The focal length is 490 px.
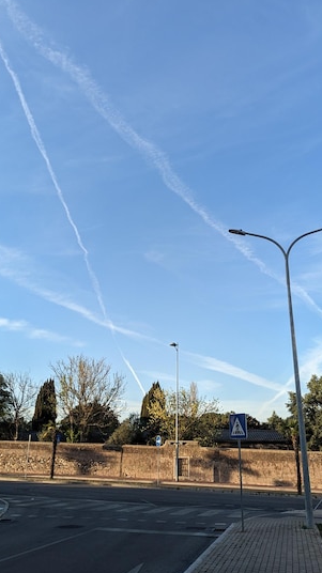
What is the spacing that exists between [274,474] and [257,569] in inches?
1340

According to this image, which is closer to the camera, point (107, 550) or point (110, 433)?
point (107, 550)

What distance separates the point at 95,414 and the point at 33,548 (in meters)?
40.4

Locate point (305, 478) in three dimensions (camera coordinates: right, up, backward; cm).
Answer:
(433, -577, -1476)

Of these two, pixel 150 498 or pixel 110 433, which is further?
pixel 110 433

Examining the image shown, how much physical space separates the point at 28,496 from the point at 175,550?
50.4ft

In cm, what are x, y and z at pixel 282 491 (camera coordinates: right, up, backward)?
(835, -1407, -3375)

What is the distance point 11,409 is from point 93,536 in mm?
45600

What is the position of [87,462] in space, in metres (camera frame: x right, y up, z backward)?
(-6.75, -16.16, -45.17)

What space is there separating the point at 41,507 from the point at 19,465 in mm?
28884

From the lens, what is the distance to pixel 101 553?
408 inches

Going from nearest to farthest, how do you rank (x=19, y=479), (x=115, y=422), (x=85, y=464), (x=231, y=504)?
1. (x=231, y=504)
2. (x=19, y=479)
3. (x=85, y=464)
4. (x=115, y=422)

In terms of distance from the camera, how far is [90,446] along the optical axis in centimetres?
4518

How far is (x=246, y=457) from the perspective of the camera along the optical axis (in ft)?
135

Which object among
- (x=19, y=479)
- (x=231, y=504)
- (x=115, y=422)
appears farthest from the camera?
(x=115, y=422)

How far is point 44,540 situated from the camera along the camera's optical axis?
471 inches

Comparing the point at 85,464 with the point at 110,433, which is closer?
the point at 85,464

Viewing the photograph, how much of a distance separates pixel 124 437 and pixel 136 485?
11.9 meters

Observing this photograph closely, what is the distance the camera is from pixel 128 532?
43.7 ft

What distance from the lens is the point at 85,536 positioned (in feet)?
41.7

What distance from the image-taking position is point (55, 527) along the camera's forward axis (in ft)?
46.6

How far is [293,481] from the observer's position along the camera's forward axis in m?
39.5

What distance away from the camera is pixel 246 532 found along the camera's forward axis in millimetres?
13113
